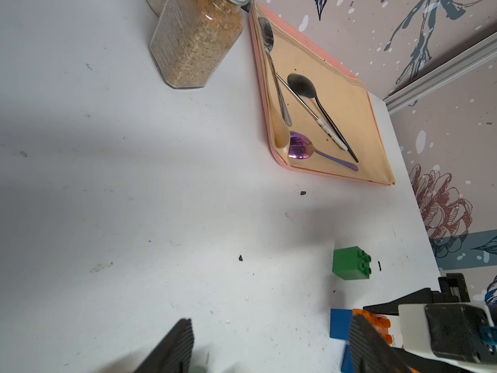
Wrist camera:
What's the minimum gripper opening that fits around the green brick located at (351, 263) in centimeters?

4.8

